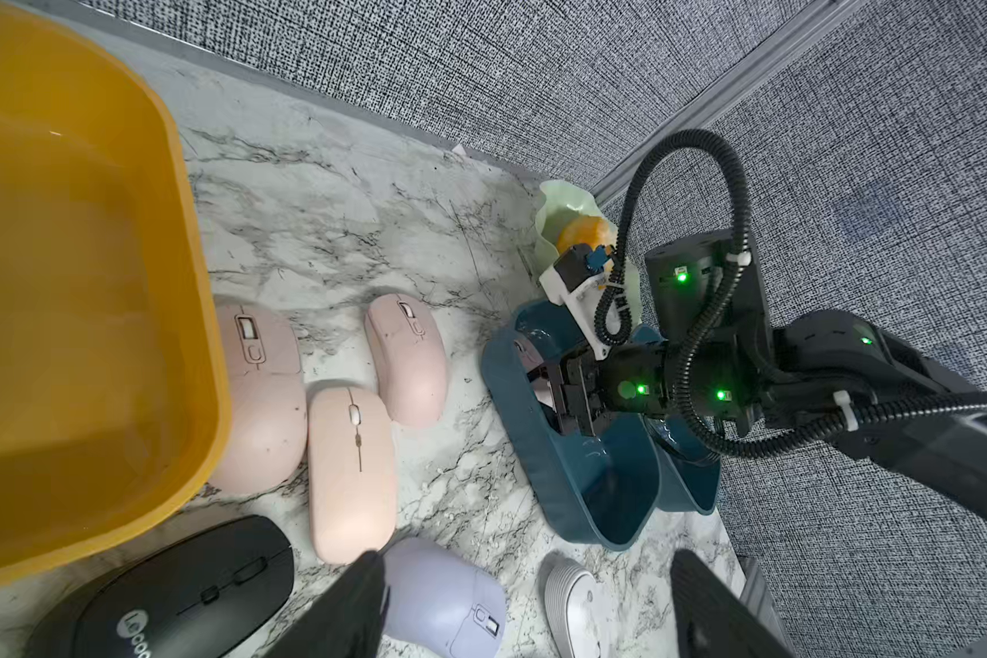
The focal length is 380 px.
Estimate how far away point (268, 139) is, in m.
0.313
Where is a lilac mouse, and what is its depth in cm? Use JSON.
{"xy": [446, 611], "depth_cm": 24.9}
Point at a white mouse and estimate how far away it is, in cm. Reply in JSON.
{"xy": [579, 607], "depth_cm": 33.6}
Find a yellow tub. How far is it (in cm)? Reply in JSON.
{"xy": [94, 402], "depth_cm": 19.5}
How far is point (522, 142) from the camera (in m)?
0.585
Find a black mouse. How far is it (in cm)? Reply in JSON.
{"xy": [144, 626], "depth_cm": 16.4}
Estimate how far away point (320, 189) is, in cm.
33.1
